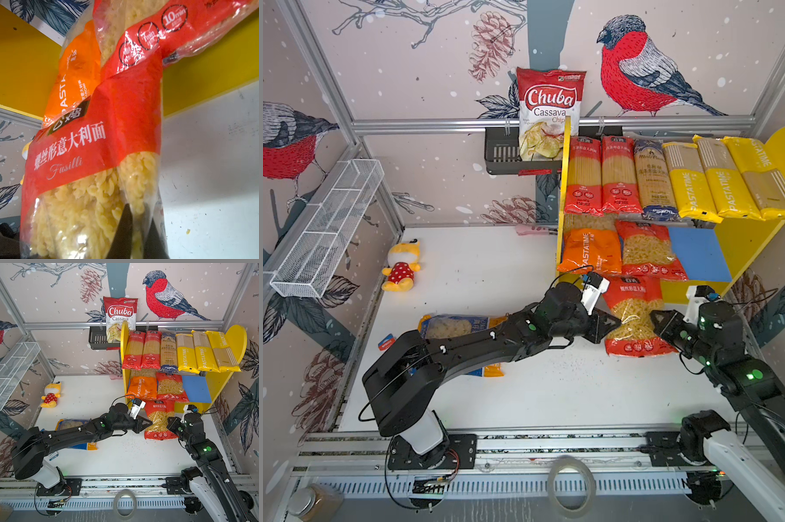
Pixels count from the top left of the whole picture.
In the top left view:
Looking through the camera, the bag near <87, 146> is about 11.8 cm away.
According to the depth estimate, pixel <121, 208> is 9.6 cm from the camera.
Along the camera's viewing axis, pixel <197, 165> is 25.7 cm out.
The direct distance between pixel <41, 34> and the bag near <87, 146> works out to 36.2 cm.
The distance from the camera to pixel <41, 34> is 34.8 cm.
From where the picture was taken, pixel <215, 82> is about 25.9 cm away.
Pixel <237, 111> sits 23.5 cm from the camera.
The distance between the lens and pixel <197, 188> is 24.8 cm.
